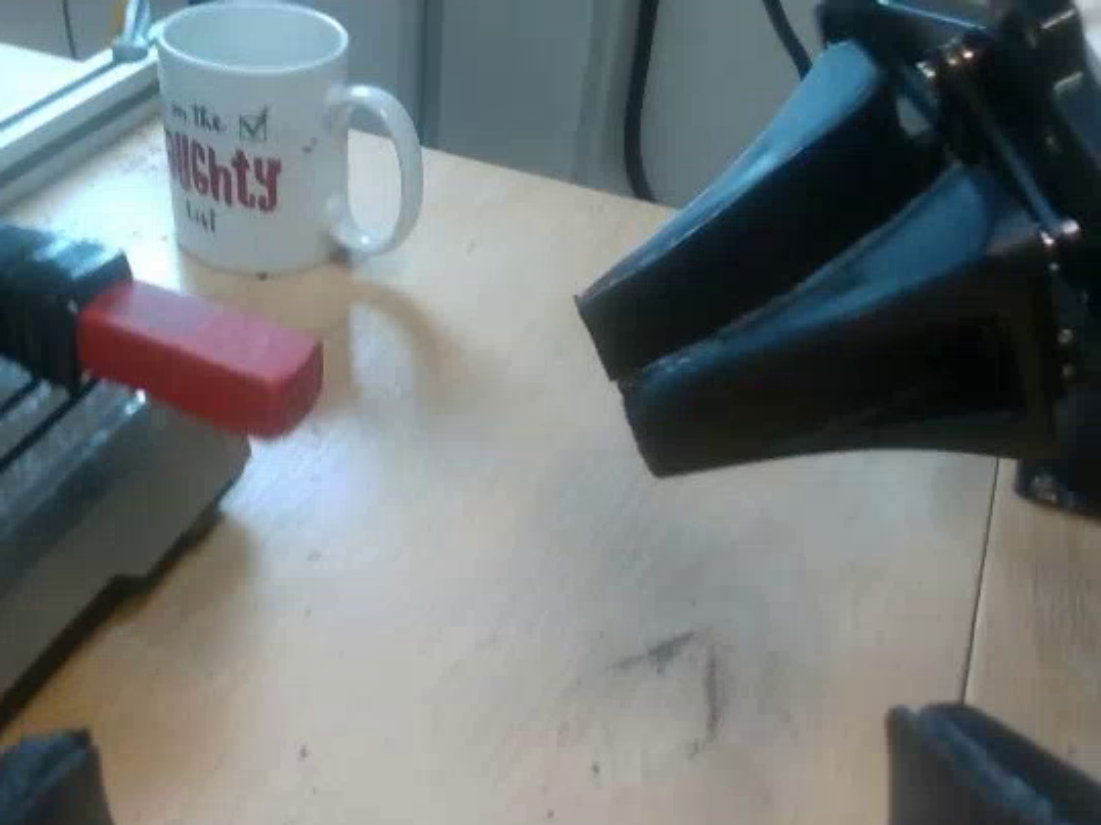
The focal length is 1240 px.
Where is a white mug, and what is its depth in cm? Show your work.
Location: (258, 127)
Opposite edges: (166, 146), (410, 120)
Apparent size = sqrt((410 - 166)^2 + (146 - 120)^2) = 245 px
Real size ≈ 10.9 cm
Distance from the camera = focal length * real size / apparent size = 1240 * 10.9 / 245 = 55.2 cm
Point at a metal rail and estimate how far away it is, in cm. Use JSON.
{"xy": [68, 103], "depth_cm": 62.9}
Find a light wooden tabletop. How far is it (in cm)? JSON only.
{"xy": [508, 615], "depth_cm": 41.0}
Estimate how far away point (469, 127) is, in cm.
133.7
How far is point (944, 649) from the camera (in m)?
0.412
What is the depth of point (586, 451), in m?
0.482
